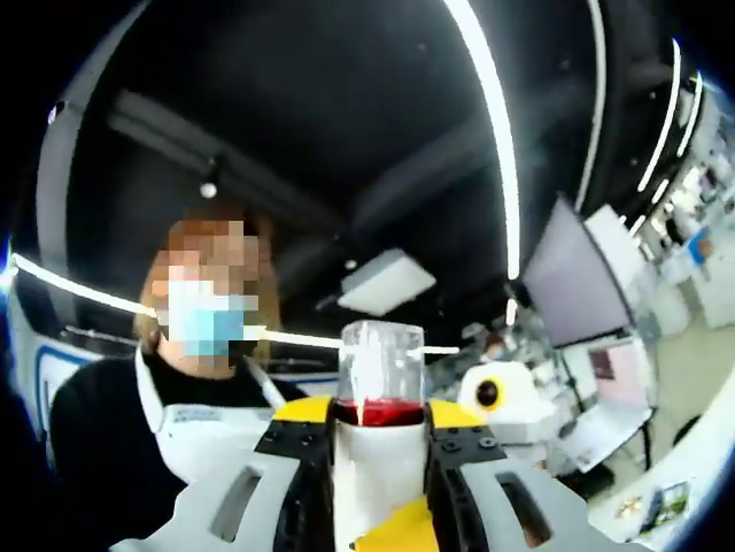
For pixel [340, 188] and pixel [524, 234], whose distance to the camera is larger?
(A) pixel [340, 188] (B) pixel [524, 234]
B
distance camera pixel [448, 178]
(A) 3.55 metres (B) 2.09 metres
B
Let me know the depth of pixel [534, 167].
(A) 5.09 metres (B) 11.09 metres (C) 2.33 metres
C
Work out how far pixel [512, 198] is from the camera's viewpoint.
(A) 3.08 metres (B) 4.40 metres (C) 6.29 metres (D) 2.16 metres
D
At what distance from the camera does pixel [451, 200] appear?
(A) 2.46 metres (B) 10.61 metres (C) 5.11 metres
A
please estimate depth for pixel [374, 82]
(A) 1.32 metres (B) 0.74 metres
A
